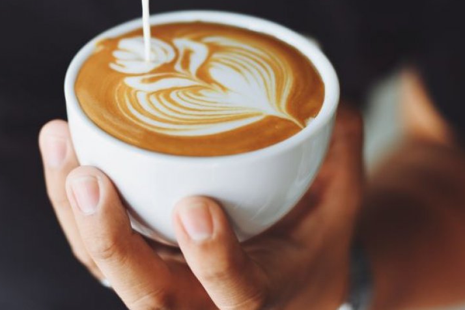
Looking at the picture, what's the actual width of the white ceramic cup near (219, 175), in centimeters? 9.0 centimeters
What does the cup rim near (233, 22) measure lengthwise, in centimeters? 11.1 centimeters
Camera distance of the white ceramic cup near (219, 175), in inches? 14.2 inches
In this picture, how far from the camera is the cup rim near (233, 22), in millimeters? 453 millimeters
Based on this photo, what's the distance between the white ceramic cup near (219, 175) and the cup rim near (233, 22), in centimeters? 11.1 centimeters
